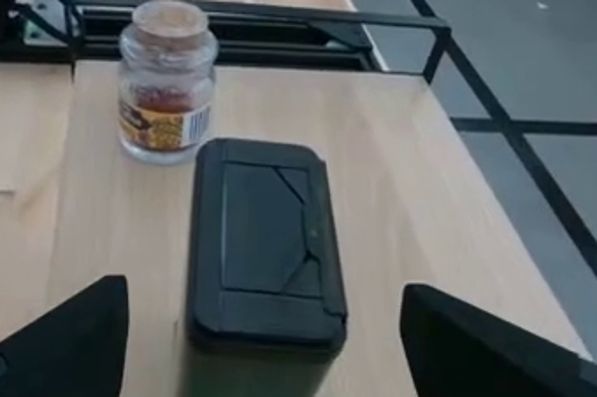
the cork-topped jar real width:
4 centimetres
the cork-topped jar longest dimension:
7 centimetres
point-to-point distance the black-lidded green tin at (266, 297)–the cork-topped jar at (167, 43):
14 centimetres
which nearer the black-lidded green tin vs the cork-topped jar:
the black-lidded green tin
